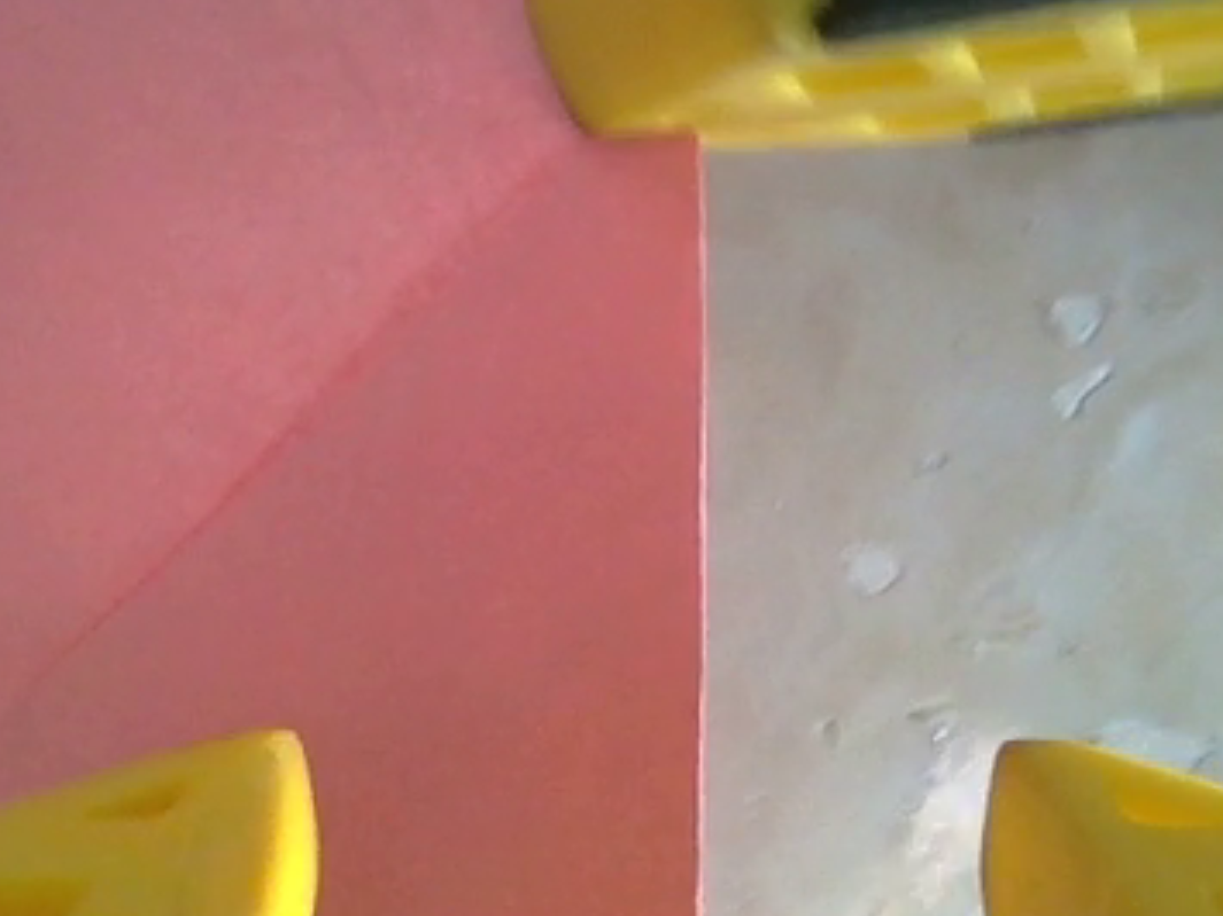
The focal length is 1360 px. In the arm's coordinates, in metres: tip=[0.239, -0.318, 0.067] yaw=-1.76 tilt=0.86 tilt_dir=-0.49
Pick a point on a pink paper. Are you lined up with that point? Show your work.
Pink paper: at (46, 60)
Going straight down, the gripper lands at: (479, 805)
Error right in the image ~ -0.053 m
Error up in the image ~ 0.076 m
Image right, in the arm's axes = (cos(yaw), sin(yaw)) = (cos(-1.76), sin(-1.76)) = (-0.188, -0.982)
Image up, in the arm's axes = (-sin(yaw), cos(yaw)) = (0.982, -0.188)
Move = error right * image right + error up * image up = -0.053 * (-0.188, -0.982) + 0.076 * (0.982, -0.188) = (0.085, 0.038) m
New position = tip + move = (0.239, -0.318) + (0.085, 0.038) = (0.324, -0.280) m
Distance to move = sqrt(0.085**2 + 0.038**2) = 0.093 m
Lined up (within 0.02 m)? 0.093 >= 0.02, so no
